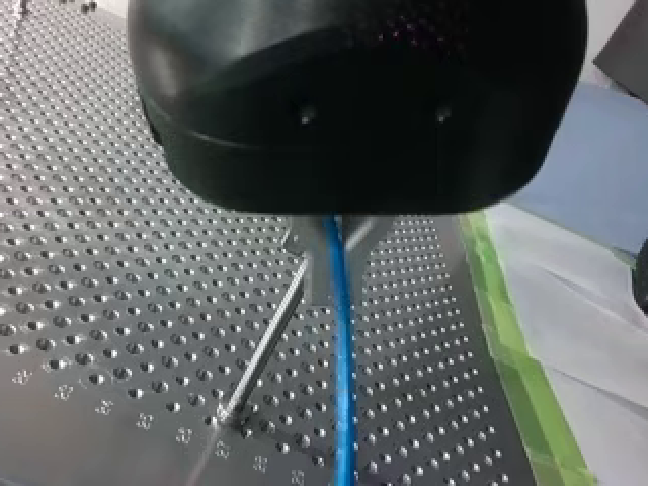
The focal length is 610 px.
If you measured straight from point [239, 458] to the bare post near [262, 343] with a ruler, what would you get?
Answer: approx. 5.7 cm
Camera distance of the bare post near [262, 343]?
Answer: approx. 29.3 cm
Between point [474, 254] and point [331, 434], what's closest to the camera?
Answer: point [331, 434]
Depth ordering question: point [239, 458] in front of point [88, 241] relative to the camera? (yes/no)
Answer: yes
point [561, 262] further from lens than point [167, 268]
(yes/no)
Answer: yes
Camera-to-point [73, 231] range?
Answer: approx. 38.7 cm
